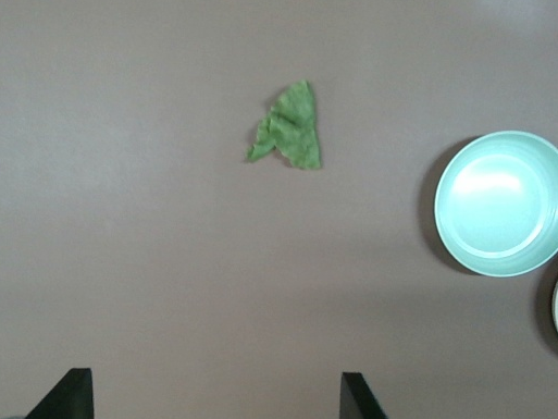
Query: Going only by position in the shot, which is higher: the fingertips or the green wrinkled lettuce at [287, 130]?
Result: The green wrinkled lettuce at [287, 130].
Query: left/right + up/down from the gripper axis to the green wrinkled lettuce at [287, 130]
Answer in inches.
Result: Right 2.7 in / up 6.4 in.
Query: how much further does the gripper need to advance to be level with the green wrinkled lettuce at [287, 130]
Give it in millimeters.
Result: Roughly 411 mm.
